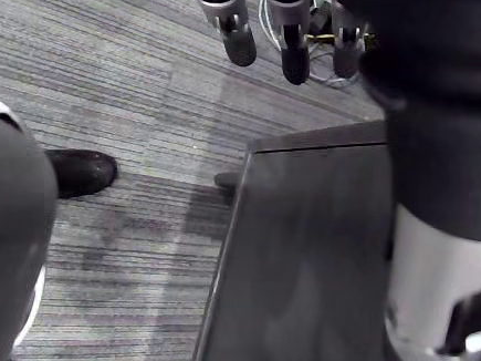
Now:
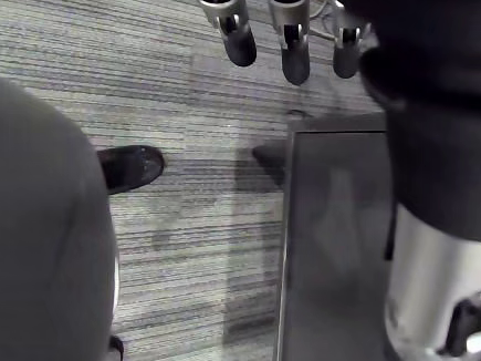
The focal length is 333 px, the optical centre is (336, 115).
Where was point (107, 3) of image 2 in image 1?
[97, 9]
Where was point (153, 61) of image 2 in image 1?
[130, 70]
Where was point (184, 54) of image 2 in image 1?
[163, 69]
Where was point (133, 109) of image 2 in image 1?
[97, 113]
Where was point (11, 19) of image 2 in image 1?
out of view
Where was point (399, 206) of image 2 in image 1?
on the gripper
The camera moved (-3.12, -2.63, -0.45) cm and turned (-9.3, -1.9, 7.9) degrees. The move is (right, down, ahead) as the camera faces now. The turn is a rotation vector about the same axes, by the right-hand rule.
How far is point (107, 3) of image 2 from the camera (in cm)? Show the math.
In image 1: (97, 9)
Lens distortion: small
Without the rotation = (97, 9) rotated by (9.3, 1.9, -7.9) degrees = (84, -15)
Disparity in x = 84 - 107 = -23 px
Pixels from centre = 84 - 336 = -252 px
Depth = (focal length × move right - pixels from centre × move ahead) / disparity = (333 × (-3.12) - (-252) × (-0.45)) / (-23) = (-1038.96 - 113.4) / (-23) = -1152.36 / (-23) = 50.1 cm
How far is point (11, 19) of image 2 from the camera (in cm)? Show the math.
In image 1: out of view, so can't triangulate
Depth by eye ≈ 45.9 cm
